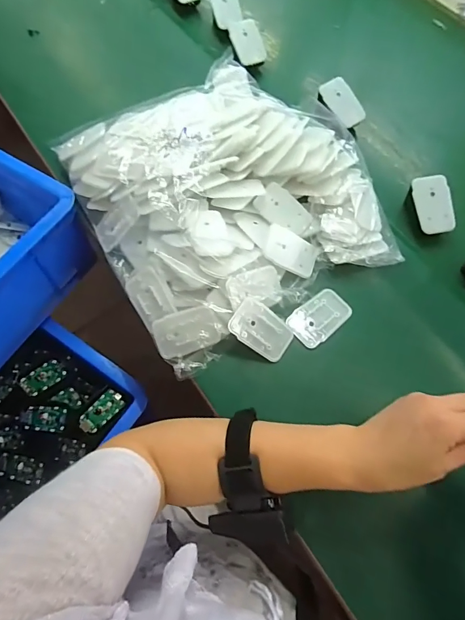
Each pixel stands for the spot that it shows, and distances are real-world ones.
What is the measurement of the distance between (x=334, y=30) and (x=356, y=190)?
592 mm

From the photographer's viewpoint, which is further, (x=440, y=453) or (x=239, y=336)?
(x=239, y=336)

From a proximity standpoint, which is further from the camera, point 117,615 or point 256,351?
point 256,351

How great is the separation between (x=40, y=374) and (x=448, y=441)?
485 millimetres

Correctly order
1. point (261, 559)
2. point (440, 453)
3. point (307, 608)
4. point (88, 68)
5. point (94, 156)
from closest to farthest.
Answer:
point (440, 453), point (307, 608), point (261, 559), point (94, 156), point (88, 68)

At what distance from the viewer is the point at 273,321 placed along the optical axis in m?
0.433

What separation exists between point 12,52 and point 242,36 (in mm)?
344

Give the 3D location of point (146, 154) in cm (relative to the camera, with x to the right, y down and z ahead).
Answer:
(-9.8, -17.7, 46.0)

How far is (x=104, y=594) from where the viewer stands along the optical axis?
22.2 centimetres

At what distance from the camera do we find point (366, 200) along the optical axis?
46.7cm

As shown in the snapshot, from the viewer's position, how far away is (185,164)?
449 mm

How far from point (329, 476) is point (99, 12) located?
770 mm

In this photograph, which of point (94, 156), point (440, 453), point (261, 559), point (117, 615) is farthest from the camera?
point (94, 156)

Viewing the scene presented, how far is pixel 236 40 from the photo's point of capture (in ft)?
1.926

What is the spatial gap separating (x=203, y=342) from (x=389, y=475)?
0.212 meters

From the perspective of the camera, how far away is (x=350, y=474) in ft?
1.038

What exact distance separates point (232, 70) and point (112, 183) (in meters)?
0.227

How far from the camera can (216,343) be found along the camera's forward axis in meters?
0.427

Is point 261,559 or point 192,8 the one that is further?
point 192,8

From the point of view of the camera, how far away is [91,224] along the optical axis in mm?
499

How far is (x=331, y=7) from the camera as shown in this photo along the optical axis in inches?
33.19

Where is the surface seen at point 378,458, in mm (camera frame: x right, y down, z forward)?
(112, 114, 310)

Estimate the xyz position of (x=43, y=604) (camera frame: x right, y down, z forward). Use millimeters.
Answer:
(-88, 137, 187)
